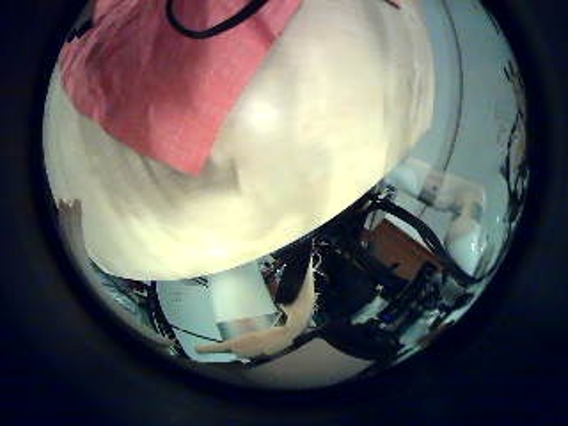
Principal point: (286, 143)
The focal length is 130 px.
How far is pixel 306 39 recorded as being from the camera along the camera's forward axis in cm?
8.7

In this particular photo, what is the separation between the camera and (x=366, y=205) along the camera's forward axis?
0.33m

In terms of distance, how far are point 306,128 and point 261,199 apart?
0.244 ft

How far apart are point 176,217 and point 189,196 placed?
0.095 ft

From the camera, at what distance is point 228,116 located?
8.3 centimetres

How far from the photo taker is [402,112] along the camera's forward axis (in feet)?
0.63

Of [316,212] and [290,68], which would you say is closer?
[290,68]

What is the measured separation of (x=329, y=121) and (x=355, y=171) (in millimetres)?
94

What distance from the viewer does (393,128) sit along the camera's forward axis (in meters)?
0.19

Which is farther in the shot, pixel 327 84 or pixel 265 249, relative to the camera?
pixel 265 249

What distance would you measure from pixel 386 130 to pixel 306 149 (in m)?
0.15

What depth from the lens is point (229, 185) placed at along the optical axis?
0.321 ft

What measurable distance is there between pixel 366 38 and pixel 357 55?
0.03 m

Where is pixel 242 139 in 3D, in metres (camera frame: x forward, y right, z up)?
(0.092, -0.031, 0.003)

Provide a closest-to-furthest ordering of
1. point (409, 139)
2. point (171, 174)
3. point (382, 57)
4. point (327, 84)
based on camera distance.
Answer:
point (171, 174) < point (327, 84) < point (382, 57) < point (409, 139)

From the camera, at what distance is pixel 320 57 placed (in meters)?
0.10

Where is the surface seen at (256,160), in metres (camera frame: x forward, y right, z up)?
(0.101, -0.023, -0.013)

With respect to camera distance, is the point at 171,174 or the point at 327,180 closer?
the point at 171,174

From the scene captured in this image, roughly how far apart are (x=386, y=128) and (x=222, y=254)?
0.28m

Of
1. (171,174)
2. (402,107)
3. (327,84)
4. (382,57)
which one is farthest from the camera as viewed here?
(402,107)

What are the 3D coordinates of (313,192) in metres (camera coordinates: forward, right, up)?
(0.143, 0.030, -0.054)

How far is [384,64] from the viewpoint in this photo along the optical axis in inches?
5.33

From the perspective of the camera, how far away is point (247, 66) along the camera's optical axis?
0.06 m
